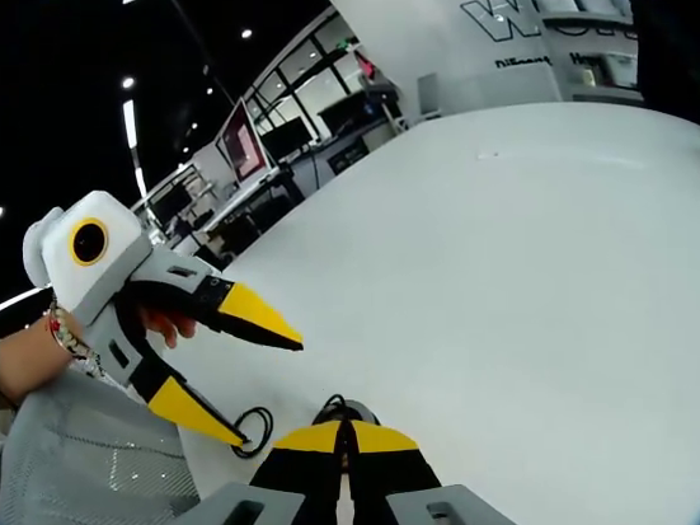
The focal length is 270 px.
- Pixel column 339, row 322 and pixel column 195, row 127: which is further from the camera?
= pixel column 195, row 127
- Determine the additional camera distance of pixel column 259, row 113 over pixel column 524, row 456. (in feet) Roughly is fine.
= 13
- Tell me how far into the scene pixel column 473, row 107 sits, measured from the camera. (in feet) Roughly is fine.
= 5
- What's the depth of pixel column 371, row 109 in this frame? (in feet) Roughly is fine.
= 7
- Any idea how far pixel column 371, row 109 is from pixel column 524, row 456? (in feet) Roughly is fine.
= 9
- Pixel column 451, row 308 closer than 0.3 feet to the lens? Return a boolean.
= False
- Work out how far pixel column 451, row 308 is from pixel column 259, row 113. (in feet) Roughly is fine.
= 16
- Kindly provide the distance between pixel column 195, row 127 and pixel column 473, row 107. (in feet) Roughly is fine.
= 14
